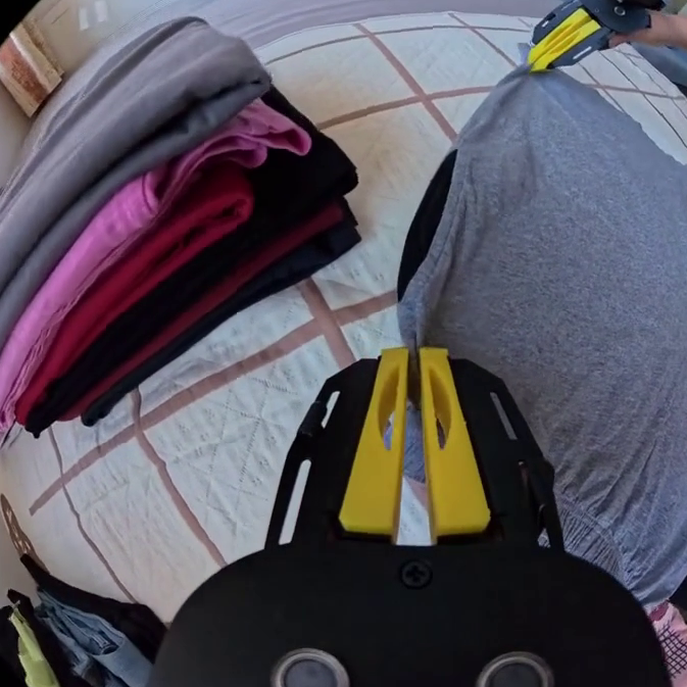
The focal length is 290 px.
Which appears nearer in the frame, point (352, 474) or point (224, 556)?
point (352, 474)

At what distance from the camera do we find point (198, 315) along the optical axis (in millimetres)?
195

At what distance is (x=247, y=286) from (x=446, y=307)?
148 mm

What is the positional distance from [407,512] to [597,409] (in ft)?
0.609

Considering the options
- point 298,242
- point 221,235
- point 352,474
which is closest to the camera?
point 352,474

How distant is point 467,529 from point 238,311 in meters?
0.208

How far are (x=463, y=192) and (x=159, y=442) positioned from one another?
334 mm

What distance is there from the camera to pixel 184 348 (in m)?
0.220

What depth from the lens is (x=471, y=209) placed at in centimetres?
20.3

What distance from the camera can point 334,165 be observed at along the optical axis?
5.98 inches

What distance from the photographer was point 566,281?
18.9cm

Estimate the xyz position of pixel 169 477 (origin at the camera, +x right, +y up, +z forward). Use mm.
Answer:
(-158, -113, 216)

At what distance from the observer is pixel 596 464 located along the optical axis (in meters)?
0.170

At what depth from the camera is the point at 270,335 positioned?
8.50 inches

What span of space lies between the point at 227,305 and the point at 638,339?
0.367 metres

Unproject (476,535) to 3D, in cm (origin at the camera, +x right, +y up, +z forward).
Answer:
(3.0, -4.6, 5.4)

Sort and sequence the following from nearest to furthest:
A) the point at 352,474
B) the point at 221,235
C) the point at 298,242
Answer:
the point at 352,474 < the point at 221,235 < the point at 298,242

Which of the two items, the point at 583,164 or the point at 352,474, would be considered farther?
the point at 583,164

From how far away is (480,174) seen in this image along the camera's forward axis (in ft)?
0.680

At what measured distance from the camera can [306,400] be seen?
0.204m

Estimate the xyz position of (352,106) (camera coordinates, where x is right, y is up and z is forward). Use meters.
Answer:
(-0.003, 0.260, 0.256)

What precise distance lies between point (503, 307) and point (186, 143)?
22.7cm
